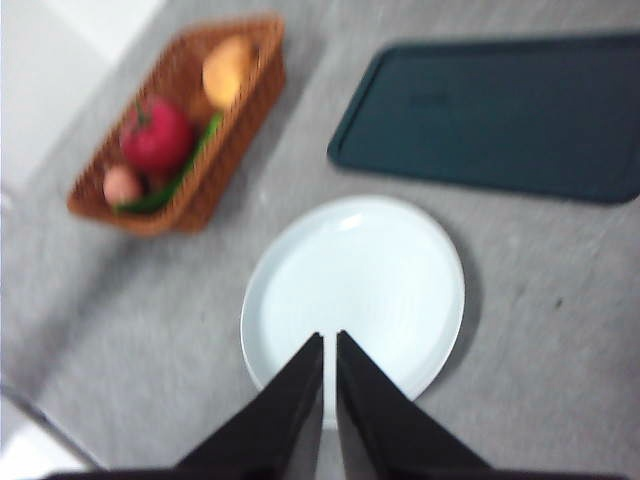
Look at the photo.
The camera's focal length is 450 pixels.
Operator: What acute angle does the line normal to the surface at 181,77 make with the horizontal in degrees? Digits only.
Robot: 4
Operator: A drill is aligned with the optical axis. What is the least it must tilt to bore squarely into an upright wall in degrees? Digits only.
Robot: 51
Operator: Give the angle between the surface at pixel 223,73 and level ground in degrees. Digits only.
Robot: 28
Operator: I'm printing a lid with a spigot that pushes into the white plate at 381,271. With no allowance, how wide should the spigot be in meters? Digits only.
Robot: 0.175
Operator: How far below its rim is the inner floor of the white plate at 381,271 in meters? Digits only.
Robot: 0.015
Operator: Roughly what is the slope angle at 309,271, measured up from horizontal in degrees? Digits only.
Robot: 1
